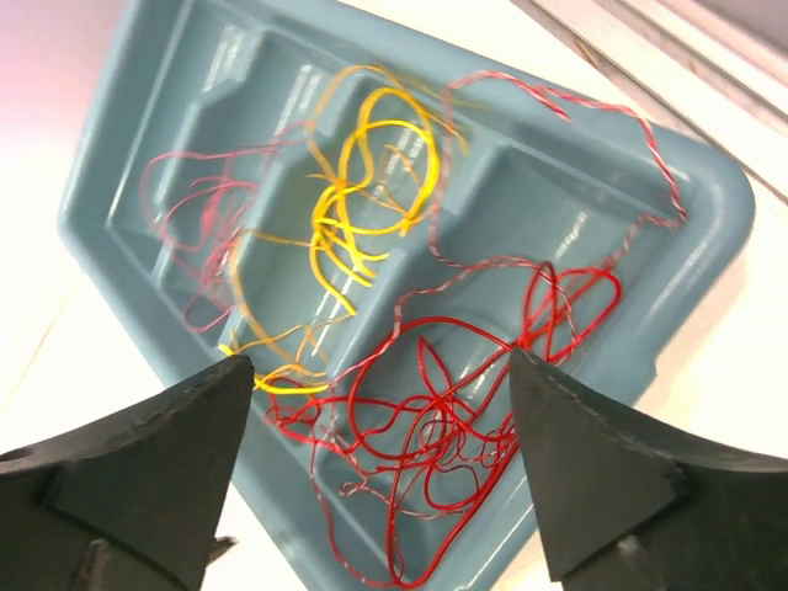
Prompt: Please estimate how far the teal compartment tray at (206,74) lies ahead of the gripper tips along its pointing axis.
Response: 0.390 meters

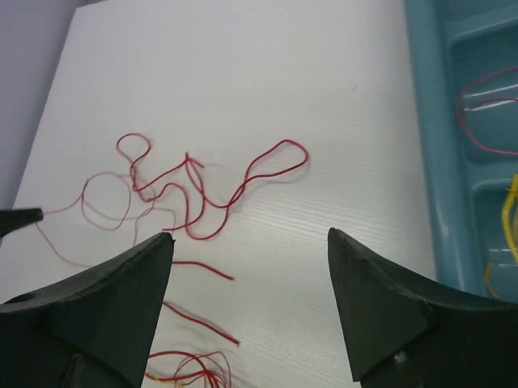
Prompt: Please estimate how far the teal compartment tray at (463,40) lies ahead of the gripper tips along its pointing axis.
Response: 0.167 meters

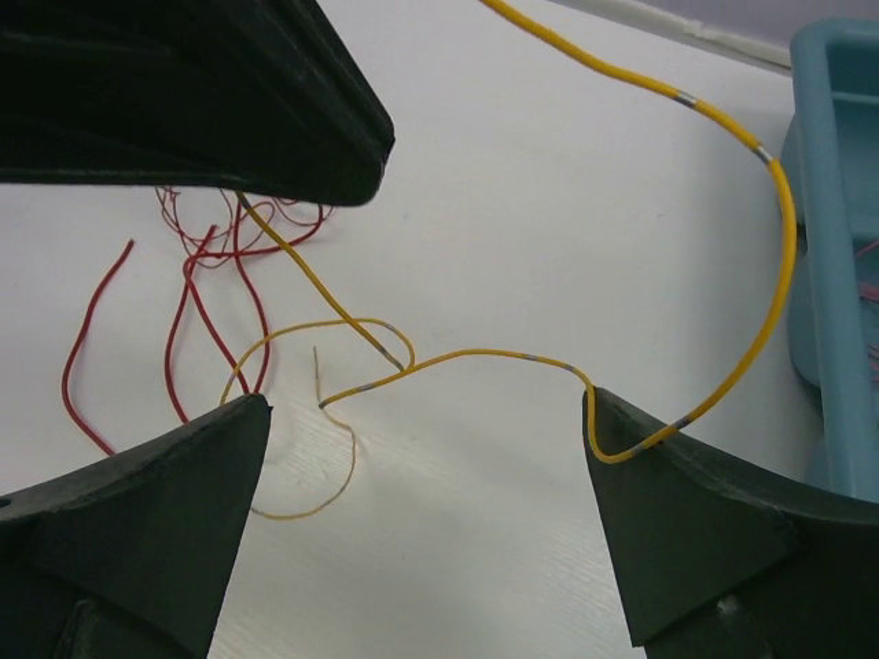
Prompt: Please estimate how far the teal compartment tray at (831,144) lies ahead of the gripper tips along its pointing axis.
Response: 0.204 meters

